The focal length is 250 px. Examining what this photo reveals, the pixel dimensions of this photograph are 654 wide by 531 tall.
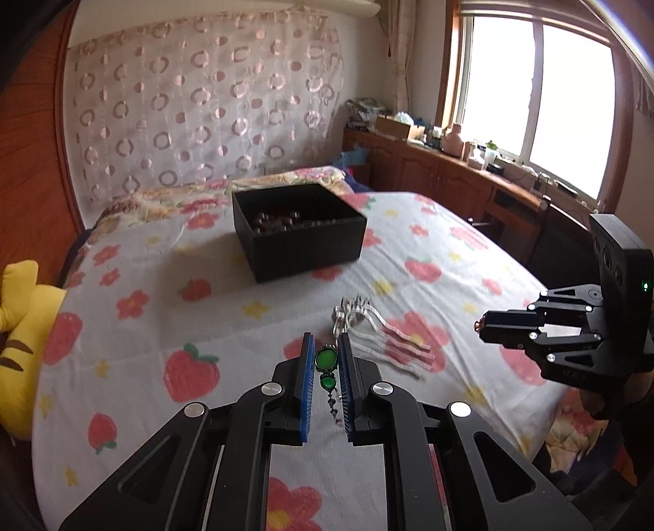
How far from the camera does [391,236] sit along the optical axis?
0.361 m

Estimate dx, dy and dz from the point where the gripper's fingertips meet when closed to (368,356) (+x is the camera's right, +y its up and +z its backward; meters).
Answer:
(0.034, -0.030, -0.068)

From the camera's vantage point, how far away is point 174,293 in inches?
9.06

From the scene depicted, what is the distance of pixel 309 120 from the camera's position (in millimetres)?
1863

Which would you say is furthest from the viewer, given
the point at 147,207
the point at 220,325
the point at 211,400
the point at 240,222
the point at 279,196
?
the point at 147,207

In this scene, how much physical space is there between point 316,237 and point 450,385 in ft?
0.617

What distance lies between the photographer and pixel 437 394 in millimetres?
171

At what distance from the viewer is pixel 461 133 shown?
1.335m

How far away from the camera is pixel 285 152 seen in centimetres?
196.5

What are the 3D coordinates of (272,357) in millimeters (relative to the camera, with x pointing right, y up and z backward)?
(-43, -63, -189)

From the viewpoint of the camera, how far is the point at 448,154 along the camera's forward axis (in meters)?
1.466

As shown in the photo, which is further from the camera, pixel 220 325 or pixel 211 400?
pixel 220 325

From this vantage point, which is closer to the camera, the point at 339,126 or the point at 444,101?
the point at 444,101

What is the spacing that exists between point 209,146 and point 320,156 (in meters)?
1.003

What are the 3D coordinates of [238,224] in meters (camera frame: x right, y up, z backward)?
(-0.107, 0.065, -0.287)

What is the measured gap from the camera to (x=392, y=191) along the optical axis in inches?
70.77

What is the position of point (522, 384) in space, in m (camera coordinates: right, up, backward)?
(0.191, -0.103, -0.172)

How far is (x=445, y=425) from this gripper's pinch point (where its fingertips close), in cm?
8.0

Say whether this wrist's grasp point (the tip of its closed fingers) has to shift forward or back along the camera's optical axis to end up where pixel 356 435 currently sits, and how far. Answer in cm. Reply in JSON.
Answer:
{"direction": "back", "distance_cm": 6.6}

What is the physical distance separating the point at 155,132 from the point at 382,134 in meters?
1.775

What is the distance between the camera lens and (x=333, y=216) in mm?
324

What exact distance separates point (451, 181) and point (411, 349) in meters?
1.455

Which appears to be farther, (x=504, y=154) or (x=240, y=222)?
(x=504, y=154)

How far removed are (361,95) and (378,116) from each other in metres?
0.480

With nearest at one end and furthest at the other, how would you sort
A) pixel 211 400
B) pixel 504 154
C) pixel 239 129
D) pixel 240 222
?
pixel 211 400, pixel 240 222, pixel 504 154, pixel 239 129

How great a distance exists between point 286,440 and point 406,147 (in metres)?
1.857

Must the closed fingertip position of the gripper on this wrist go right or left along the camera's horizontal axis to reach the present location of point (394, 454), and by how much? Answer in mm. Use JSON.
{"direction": "right", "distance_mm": 17}
